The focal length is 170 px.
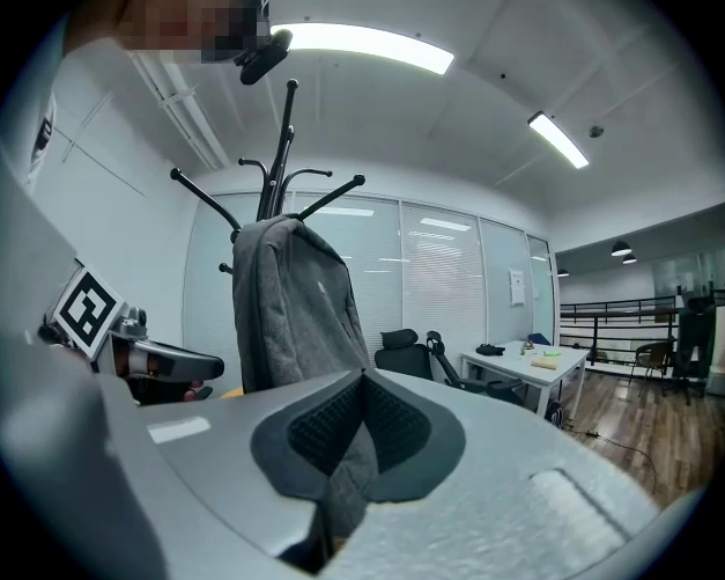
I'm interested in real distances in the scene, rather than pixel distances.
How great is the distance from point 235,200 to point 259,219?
1.656 meters

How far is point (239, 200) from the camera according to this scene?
1.367m

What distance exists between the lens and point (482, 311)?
170.8 cm

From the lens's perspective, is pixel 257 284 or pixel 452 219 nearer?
pixel 257 284

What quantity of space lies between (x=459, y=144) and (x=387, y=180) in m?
1.278

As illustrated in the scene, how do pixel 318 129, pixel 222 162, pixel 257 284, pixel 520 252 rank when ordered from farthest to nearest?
pixel 520 252 > pixel 318 129 > pixel 222 162 > pixel 257 284

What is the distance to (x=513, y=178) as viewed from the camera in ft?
5.697

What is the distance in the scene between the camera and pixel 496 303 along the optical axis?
1.751 meters

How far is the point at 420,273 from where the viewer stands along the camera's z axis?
1611 millimetres

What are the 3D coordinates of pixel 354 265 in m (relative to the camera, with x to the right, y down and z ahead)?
(-0.071, -0.214, 1.517)

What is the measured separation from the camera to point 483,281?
5.702 feet

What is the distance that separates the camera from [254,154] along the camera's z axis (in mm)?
1394

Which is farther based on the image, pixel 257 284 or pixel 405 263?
pixel 405 263

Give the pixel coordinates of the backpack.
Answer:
[293,307]

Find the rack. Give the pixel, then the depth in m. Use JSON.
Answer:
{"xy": [276, 167], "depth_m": 0.301}

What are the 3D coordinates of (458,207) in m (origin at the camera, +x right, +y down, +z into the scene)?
(1.105, -0.943, 1.743)

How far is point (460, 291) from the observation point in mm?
1675

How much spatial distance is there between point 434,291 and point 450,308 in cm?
25.6

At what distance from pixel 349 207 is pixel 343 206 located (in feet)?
0.183
